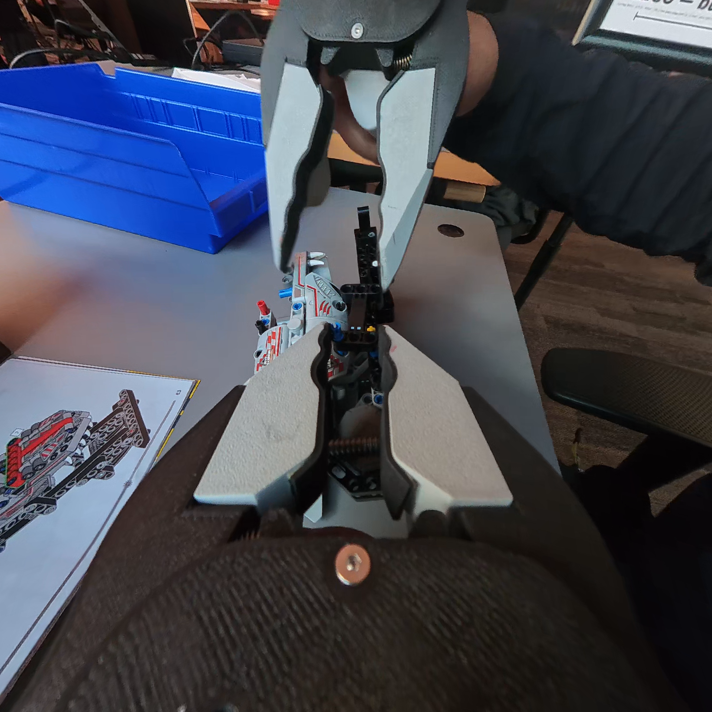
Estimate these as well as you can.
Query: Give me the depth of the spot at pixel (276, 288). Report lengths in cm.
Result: The depth is 28.3 cm.
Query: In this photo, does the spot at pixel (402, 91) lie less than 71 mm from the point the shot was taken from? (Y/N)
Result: N
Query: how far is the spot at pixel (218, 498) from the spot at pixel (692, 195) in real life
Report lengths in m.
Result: ~0.335 m
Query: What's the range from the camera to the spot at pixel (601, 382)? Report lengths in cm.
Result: It's about 28.8 cm away.
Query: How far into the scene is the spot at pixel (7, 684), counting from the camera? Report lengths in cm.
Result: That's 10.5 cm.
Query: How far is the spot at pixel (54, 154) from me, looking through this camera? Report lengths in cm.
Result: I'd estimate 26.6 cm.
